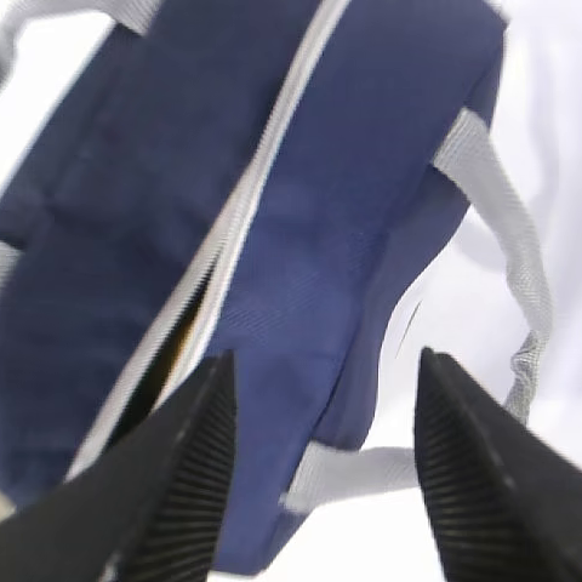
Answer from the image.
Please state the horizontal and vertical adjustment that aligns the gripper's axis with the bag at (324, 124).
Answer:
Right: 2 millimetres / up: 38 millimetres.
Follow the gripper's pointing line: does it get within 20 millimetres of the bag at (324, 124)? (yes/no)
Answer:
No.
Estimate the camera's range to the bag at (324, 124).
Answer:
184 millimetres.
